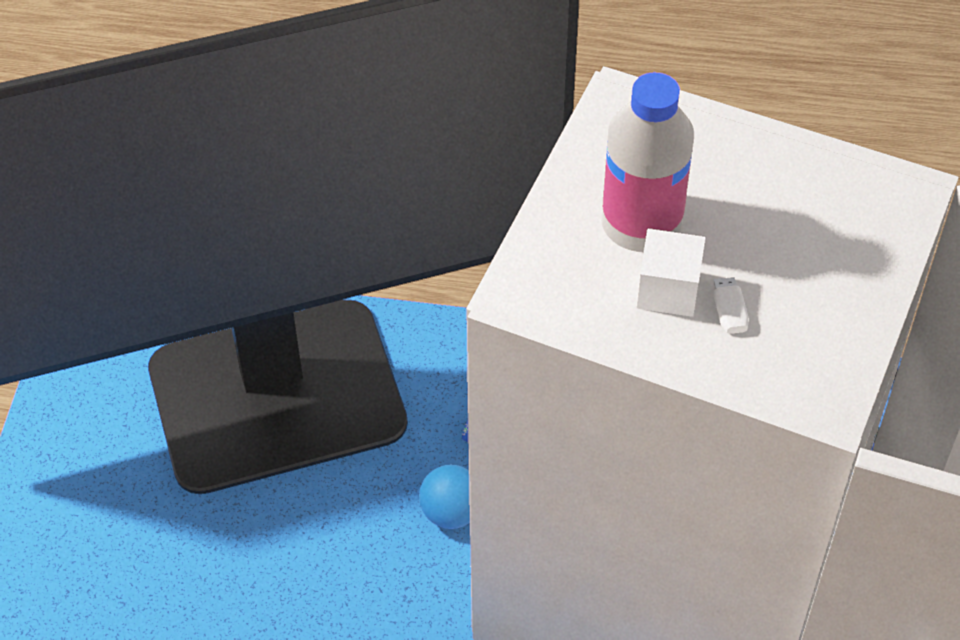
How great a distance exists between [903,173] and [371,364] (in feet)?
2.070

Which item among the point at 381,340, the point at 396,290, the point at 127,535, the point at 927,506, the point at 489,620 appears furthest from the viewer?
the point at 396,290

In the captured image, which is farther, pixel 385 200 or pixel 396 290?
pixel 396 290

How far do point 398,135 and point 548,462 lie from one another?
331mm

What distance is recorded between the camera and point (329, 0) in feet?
9.713

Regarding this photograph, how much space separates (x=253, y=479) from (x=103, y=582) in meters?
0.161

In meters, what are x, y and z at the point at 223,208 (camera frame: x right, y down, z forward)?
(-0.208, -0.090, 1.499)

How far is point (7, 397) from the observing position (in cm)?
251.8

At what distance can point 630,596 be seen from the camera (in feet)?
4.642

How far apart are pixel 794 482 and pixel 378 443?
1.908 feet

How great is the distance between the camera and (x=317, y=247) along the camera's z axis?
1.576m

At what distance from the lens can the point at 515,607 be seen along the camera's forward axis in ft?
4.960

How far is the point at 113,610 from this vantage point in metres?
1.612

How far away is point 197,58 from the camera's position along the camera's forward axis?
135.9 cm

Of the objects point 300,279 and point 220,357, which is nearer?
point 300,279

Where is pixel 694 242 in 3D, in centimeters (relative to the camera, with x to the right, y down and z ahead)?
(13.9, -5.0, 119.8)

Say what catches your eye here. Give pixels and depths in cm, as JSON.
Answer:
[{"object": "monitor", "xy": [270, 211], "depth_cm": 152.0}, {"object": "plug", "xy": [730, 305], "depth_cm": 120.2}]

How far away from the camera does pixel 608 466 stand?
50.44 inches
